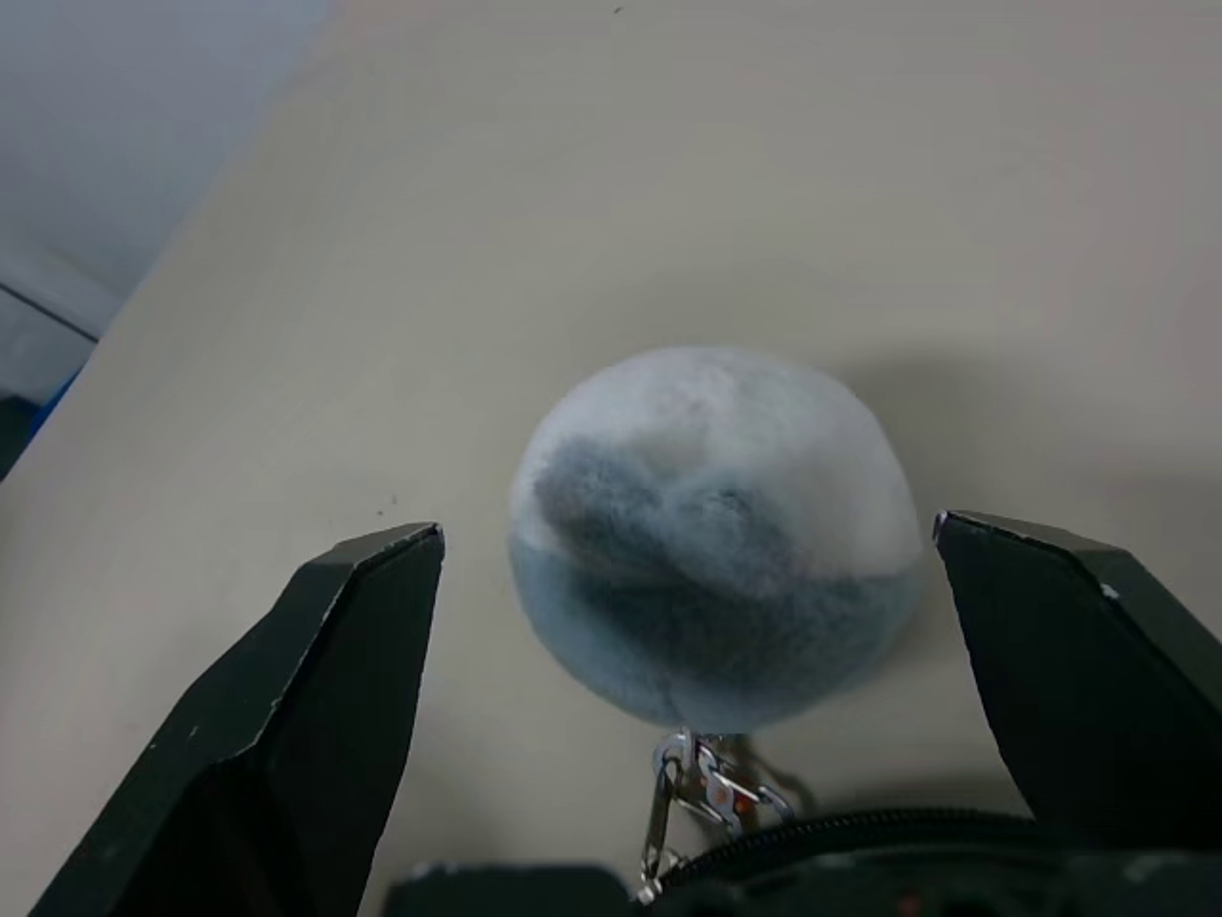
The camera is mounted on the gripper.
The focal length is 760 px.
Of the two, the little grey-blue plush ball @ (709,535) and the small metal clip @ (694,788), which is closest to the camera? little grey-blue plush ball
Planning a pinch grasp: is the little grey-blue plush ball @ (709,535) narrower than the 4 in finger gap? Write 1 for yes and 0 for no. 1
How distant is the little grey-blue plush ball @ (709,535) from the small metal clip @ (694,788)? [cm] 6.8
